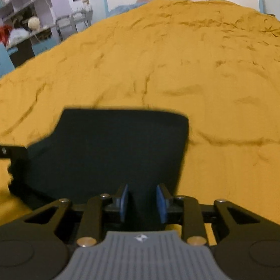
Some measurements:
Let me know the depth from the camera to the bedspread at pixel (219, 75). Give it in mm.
About 402 mm.
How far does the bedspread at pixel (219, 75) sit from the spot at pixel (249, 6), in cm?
About 159.8 cm.
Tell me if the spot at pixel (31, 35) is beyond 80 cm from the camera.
Yes.
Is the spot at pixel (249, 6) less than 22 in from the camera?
No.
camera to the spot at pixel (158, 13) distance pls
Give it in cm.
About 114.9 cm.
